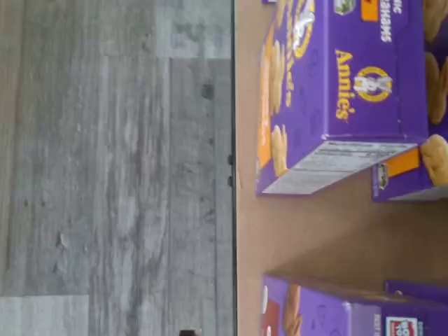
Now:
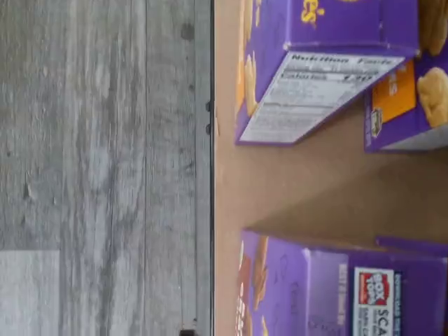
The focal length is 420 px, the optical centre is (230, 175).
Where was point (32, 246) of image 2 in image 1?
[63, 292]
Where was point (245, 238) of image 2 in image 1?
[269, 284]
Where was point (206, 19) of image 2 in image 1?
[224, 81]
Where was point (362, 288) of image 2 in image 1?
[393, 333]
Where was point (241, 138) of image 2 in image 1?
[263, 191]
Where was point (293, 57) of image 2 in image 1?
[329, 143]
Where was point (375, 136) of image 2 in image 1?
[382, 188]
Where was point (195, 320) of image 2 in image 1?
out of view
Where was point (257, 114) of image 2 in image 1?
[284, 175]
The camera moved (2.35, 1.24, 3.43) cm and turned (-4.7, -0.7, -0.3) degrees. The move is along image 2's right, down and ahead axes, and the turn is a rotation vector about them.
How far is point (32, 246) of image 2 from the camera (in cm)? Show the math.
Same point in image 1: (63, 292)
Lens distortion: small
With the camera's turn undone = (63, 292) rotated by (4.7, 0.7, 0.3) degrees = (72, 254)
Disparity in x = 72 - 32 = 40 px
Pixels from centre = 72 - 230 = -158 px
Depth = (focal length * move right - pixels from centre * move ahead) / disparity = (420 * 2.35 - (-158) * 3.43) / 40 = (987 - (-541.94)) / 40 = 1528.94 / 40 = 38.2 cm
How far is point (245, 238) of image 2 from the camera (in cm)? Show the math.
Same point in image 1: (269, 284)
Lens distortion: small
With the camera's turn undone = (269, 284) rotated by (4.7, 0.7, 0.3) degrees = (273, 248)
Disparity in x = 273 - 245 = 28 px
Pixels from centre = 273 - 230 = 43 px
Depth = (focal length * move right - pixels from centre * move ahead) / disparity = (420 * 2.35 - 43 * 3.43) / 28 = (987 - 147.49) / 28 = 839.51 / 28 = 30.0 cm
